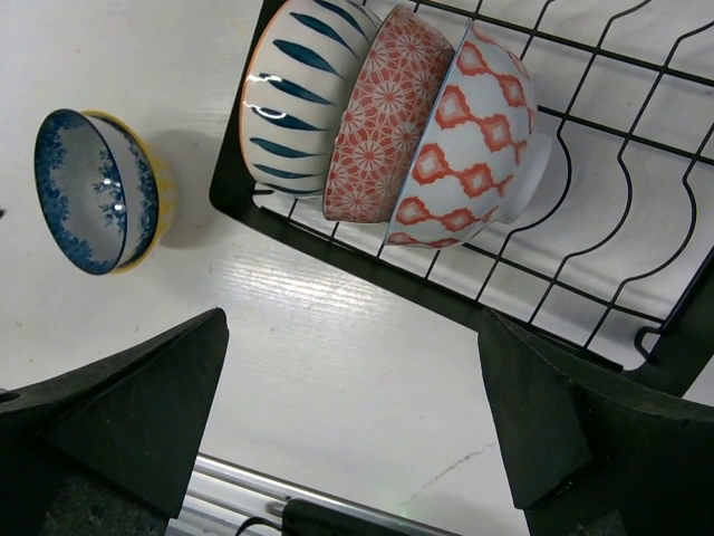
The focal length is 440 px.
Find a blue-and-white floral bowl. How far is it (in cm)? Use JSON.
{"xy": [95, 190], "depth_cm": 36.3}
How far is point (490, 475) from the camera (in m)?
0.323
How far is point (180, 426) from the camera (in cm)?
11.4
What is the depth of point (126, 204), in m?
0.287
